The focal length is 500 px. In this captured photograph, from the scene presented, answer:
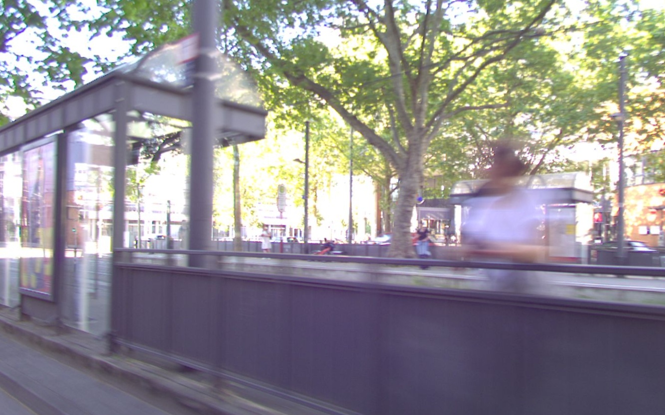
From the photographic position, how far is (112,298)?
333 inches

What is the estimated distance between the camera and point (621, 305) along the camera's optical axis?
24.1 ft

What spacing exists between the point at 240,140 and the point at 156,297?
3.59 meters

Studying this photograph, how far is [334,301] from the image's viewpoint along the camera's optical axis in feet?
32.9

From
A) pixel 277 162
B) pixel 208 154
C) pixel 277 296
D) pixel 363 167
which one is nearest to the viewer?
pixel 208 154

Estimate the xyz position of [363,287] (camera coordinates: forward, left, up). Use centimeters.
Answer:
(1294, -81, -204)

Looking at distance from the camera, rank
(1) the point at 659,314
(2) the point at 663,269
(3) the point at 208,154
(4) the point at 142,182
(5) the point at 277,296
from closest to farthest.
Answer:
(2) the point at 663,269, (3) the point at 208,154, (1) the point at 659,314, (5) the point at 277,296, (4) the point at 142,182

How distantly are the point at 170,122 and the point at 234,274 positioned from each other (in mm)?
11798

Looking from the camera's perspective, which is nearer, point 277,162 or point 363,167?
point 363,167

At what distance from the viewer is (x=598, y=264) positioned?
5.72 ft

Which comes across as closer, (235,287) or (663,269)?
(663,269)

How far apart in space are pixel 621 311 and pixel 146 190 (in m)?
28.8

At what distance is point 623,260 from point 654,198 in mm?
53626

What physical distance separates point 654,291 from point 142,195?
92.9ft

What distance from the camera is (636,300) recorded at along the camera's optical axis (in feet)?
31.8

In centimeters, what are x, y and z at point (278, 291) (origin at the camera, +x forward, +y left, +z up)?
(1206, 130, -199)

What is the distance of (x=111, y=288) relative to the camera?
9.82 meters

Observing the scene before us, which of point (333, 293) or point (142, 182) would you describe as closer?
point (333, 293)

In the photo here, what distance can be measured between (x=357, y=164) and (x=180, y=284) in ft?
89.3

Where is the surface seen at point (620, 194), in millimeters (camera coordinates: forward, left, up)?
(14488, -8642, 373)

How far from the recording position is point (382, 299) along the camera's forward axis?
34.0ft

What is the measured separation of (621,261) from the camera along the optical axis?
173 centimetres

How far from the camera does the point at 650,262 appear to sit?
5.45ft
